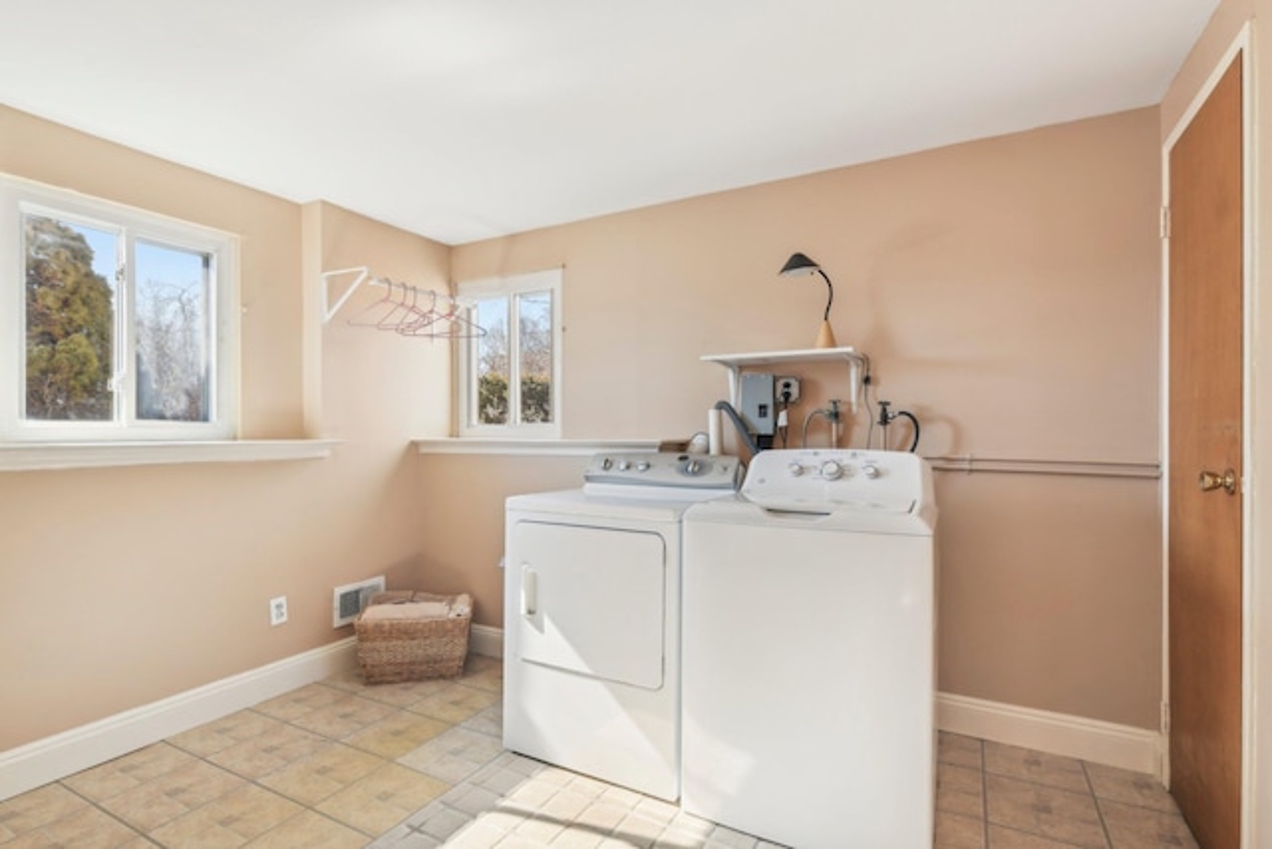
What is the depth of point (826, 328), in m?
2.408
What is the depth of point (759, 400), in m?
2.564
